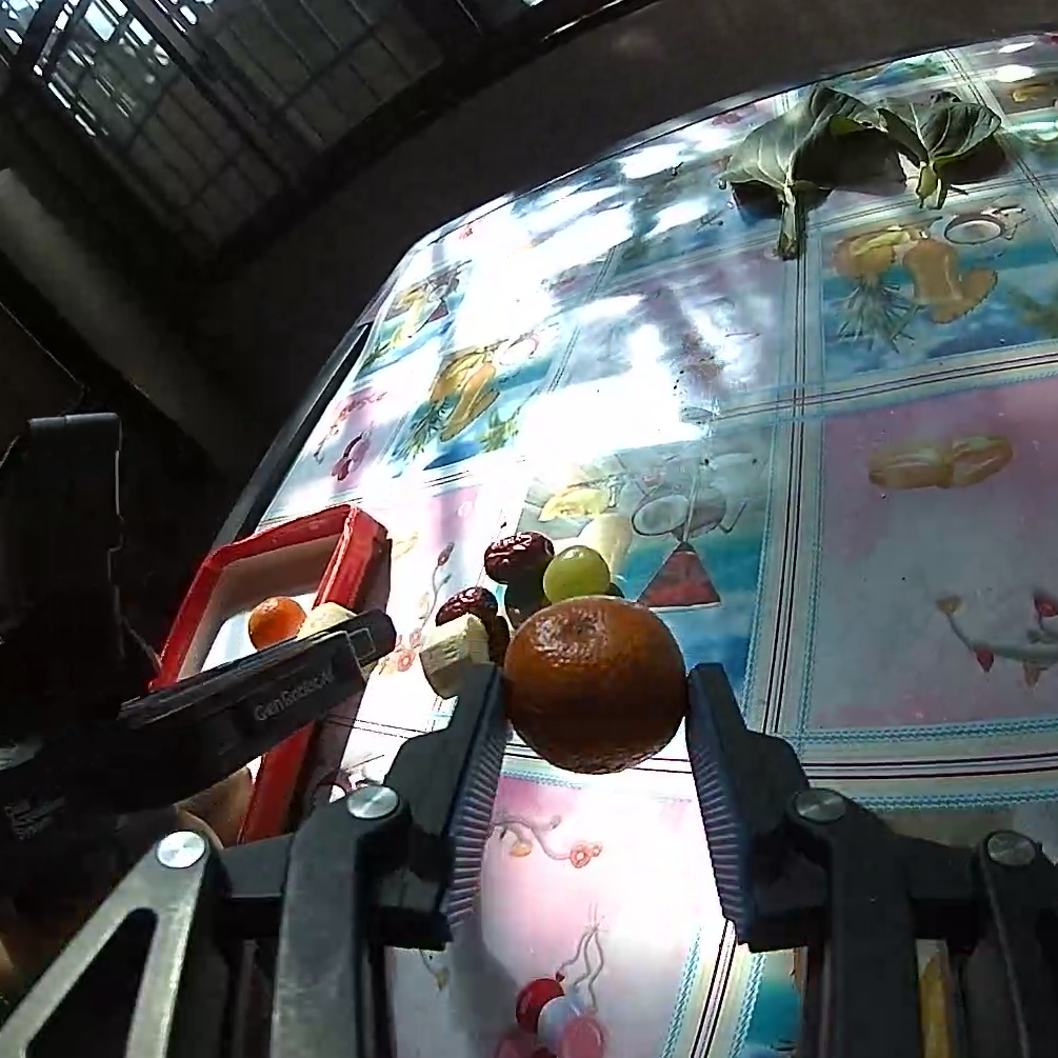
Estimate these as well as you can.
- What's the mandarin's width? Give it in cm. Digits only.
= 3.3
- Could you estimate how far the mandarin is from the camera? Give it in cm. Digits only.
= 10.8
